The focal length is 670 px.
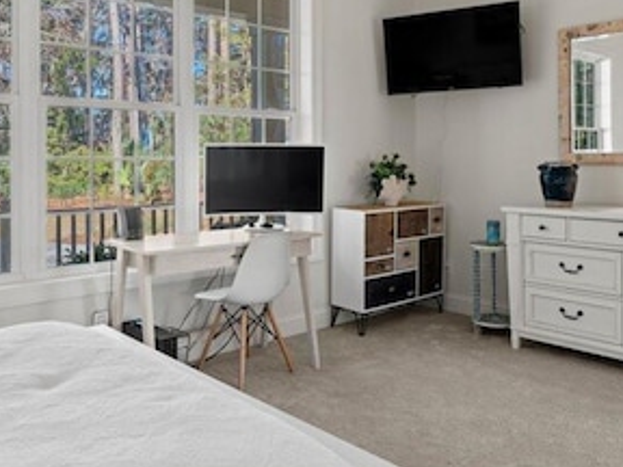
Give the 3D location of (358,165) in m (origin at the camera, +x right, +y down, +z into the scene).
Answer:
(0.34, -0.51, 4.84)

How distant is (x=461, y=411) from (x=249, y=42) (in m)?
2.60

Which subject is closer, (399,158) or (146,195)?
(146,195)

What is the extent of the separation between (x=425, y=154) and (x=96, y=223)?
8.74 feet

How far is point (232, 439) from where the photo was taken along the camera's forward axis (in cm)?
123

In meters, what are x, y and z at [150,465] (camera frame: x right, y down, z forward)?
(-0.26, 0.38, 1.13)

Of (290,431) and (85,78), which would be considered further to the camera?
(85,78)

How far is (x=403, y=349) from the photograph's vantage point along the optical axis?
420cm

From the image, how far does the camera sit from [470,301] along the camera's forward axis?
5006 millimetres

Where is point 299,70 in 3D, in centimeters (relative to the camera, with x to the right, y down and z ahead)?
(-8, -114, 455)

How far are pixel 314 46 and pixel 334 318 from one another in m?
1.91

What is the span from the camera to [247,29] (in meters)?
4.27

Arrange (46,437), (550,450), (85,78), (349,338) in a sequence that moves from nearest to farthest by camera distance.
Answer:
(46,437) → (550,450) → (85,78) → (349,338)

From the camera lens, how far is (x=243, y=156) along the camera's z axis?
3839 millimetres

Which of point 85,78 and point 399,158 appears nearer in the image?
point 85,78

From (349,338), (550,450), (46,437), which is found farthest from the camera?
(349,338)

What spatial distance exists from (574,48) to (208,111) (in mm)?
2397

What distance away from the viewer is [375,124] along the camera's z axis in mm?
4950

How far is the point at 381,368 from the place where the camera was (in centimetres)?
384

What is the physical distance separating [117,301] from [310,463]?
251cm

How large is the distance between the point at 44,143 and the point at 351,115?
7.24ft

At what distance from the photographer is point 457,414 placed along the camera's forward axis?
318 cm

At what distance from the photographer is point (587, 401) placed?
10.9 feet
